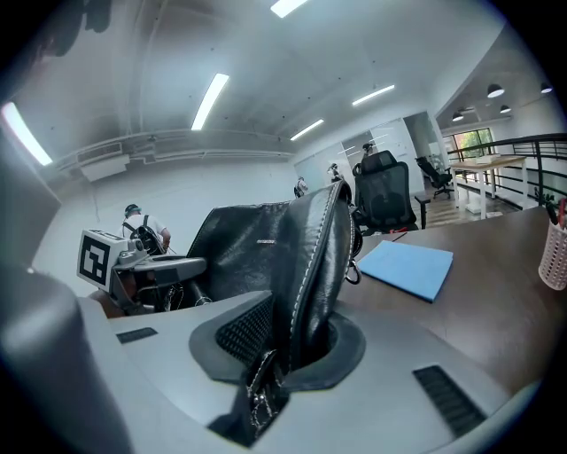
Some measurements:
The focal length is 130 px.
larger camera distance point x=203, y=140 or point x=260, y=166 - point x=260, y=166
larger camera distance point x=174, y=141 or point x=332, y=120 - point x=332, y=120
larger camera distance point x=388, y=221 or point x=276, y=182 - point x=276, y=182
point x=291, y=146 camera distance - 5.36 meters
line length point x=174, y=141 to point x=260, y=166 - 2.83 meters
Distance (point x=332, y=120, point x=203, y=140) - 4.38 meters
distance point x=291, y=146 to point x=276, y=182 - 1.93 meters
